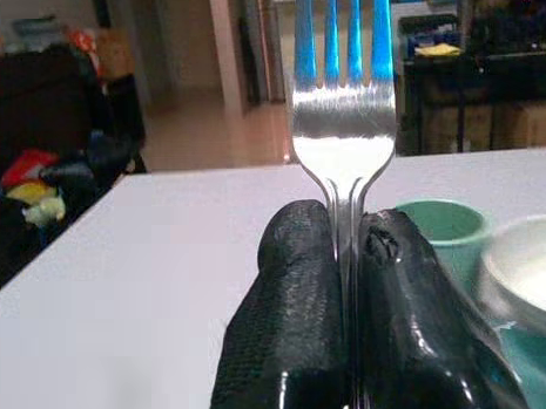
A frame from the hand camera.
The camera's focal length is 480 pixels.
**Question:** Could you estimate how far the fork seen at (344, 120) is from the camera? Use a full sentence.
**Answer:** From the lens, the fork seen at (344, 120) is about 0.111 metres away.

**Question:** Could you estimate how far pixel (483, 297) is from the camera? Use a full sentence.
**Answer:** From the lens, pixel (483, 297) is about 0.330 metres away.

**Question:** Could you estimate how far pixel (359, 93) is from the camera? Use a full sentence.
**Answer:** From the lens, pixel (359, 93) is about 0.113 metres away.

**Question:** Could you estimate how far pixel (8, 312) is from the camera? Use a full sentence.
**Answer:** From the lens, pixel (8, 312) is about 0.470 metres away.

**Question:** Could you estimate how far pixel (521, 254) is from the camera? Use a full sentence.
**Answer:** From the lens, pixel (521, 254) is about 0.364 metres away.

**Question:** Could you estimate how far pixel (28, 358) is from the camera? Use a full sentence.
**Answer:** From the lens, pixel (28, 358) is about 0.403 metres away.

